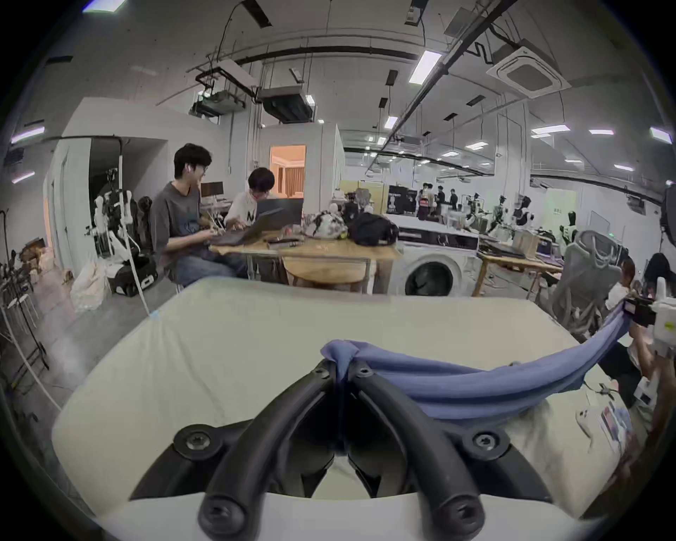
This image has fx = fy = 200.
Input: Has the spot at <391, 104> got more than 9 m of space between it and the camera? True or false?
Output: false
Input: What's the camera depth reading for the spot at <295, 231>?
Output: ~1.164 m
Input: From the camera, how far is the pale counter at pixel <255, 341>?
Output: ~0.556 m
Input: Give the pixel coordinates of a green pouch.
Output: no green pouch in this image
